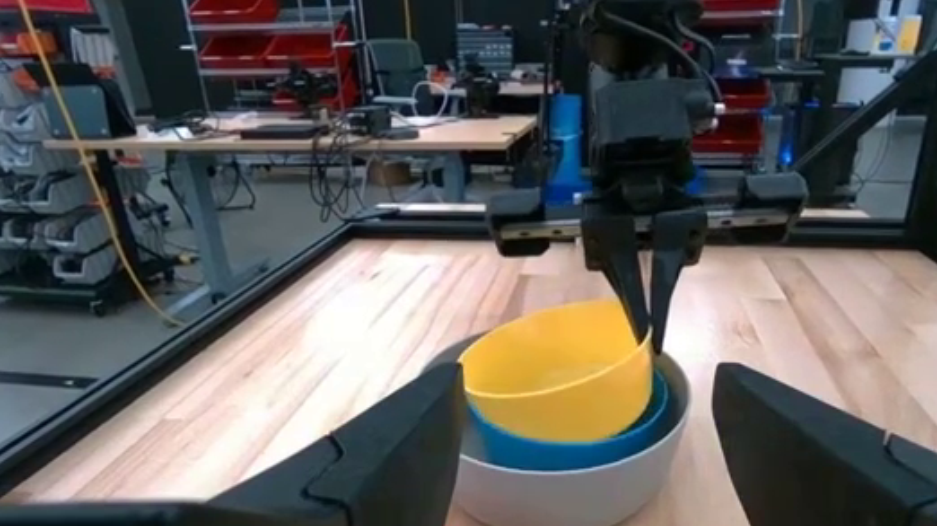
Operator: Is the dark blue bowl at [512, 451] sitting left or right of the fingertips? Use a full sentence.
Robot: The dark blue bowl at [512, 451] lies to the gripper's left.
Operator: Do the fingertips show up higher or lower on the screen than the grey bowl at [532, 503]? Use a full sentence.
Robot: The fingertips are higher in the photo.
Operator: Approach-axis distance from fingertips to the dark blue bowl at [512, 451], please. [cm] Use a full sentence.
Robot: Ignoring sideways offset, the dark blue bowl at [512, 451] is ahead of the fingertips along the tool axis by 15.7 cm.
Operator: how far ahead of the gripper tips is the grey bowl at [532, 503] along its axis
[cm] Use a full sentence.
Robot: In the gripper's forward direction, the gap from the tips to the grey bowl at [532, 503] measures 13.6 cm.
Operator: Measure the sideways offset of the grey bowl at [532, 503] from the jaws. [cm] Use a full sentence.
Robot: The TCP must translate sideways to align with the grey bowl at [532, 503], by 1.4 cm left.
